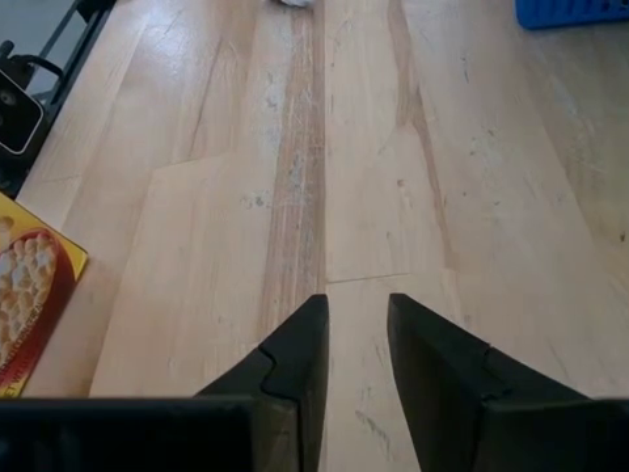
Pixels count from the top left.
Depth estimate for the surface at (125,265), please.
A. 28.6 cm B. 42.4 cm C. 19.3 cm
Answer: C.
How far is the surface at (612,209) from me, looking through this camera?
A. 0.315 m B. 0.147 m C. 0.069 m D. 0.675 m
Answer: B.
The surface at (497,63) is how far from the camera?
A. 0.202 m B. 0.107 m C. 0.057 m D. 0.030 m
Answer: A.
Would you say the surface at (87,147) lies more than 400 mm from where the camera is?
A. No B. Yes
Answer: A.
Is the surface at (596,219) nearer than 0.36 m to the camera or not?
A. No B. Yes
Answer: B.
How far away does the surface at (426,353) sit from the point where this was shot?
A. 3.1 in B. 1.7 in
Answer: A.
